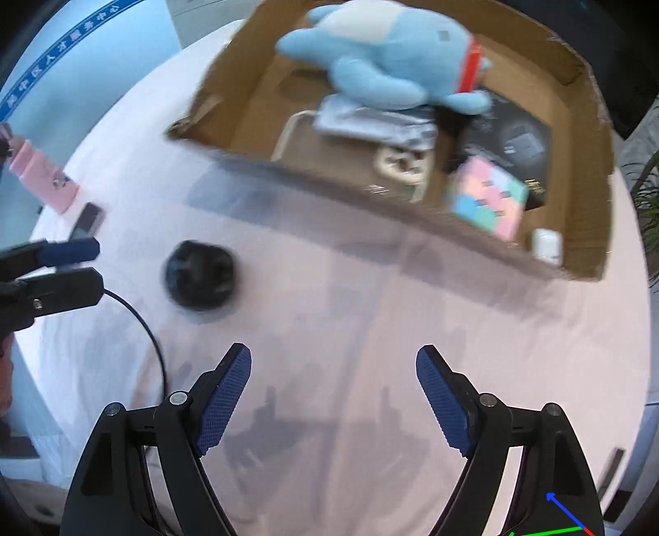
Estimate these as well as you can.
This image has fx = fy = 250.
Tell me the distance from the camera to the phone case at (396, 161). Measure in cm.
22.2
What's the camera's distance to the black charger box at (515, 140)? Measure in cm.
17.0
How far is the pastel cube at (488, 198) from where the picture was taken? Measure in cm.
17.4
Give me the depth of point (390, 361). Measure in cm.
22.7
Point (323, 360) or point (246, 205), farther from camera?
point (246, 205)
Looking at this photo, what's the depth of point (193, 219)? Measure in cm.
27.6
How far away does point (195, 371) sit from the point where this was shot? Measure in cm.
22.7
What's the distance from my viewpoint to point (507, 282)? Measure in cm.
24.5
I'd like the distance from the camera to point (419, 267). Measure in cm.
25.3
